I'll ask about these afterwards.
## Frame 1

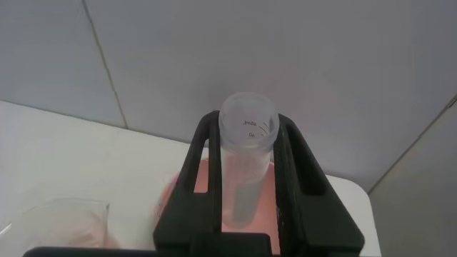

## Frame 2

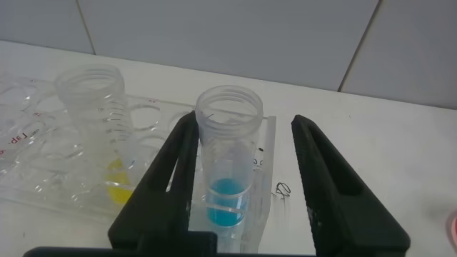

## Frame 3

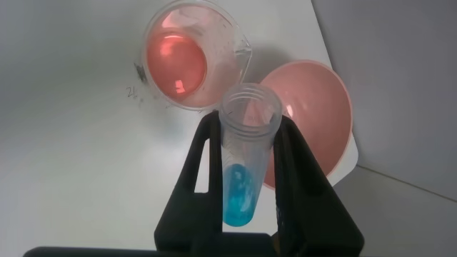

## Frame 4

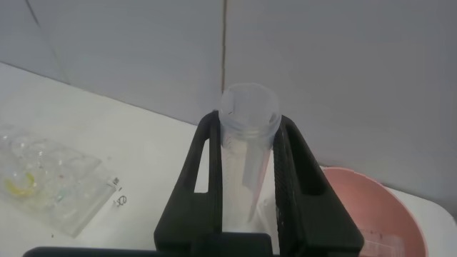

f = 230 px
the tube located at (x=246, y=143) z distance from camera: 11.1 centimeters.
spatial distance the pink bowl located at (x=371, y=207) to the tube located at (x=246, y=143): 27.8 centimeters.
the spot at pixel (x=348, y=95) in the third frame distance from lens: 27.1 centimeters.
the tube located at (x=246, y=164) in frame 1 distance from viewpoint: 11.6 centimeters.
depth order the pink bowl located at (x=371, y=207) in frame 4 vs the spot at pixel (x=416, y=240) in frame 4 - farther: The pink bowl located at (x=371, y=207) in frame 4.
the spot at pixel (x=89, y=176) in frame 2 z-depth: 20.1 centimeters.
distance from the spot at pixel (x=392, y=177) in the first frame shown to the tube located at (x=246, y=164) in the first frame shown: 30.0 centimeters.
